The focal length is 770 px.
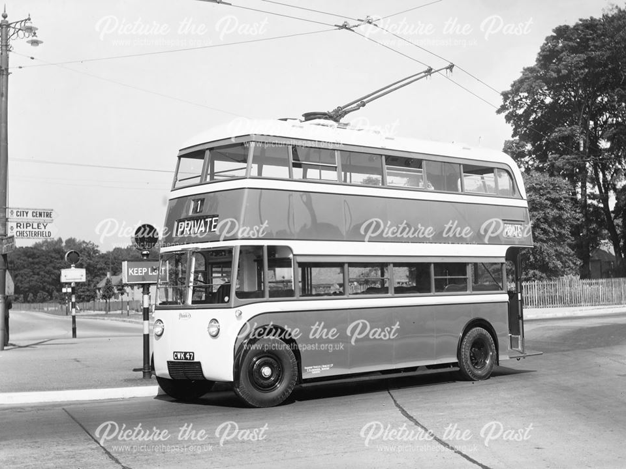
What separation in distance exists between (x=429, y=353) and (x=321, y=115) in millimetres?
4908

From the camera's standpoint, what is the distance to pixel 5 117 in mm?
21534

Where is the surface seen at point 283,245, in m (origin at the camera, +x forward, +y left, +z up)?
(11.73, 0.45, -0.17)

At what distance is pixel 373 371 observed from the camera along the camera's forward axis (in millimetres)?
12912

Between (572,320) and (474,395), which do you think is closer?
(474,395)

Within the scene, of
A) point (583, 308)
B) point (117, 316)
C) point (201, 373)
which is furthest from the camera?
point (117, 316)

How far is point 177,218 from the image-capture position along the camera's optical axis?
40.3ft

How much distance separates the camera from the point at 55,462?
7498 millimetres

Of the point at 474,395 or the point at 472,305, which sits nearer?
the point at 474,395

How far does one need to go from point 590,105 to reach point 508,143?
569cm

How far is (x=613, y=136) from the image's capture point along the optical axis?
48335mm

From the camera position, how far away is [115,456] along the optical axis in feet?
25.7

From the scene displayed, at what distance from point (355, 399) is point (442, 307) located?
2882 mm

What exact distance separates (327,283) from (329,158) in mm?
2046

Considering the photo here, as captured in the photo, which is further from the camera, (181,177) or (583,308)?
(583,308)

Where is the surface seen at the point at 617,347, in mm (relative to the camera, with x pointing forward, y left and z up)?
(19437, -7708, -2855)

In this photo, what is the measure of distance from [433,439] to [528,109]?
144 feet

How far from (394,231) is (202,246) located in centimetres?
353

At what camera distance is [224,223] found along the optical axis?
1144cm

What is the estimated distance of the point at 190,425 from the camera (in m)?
9.76

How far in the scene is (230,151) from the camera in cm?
1181

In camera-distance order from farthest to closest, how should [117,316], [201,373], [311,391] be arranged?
[117,316]
[311,391]
[201,373]

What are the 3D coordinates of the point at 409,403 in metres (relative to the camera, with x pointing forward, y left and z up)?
(11.39, -1.43, -2.50)
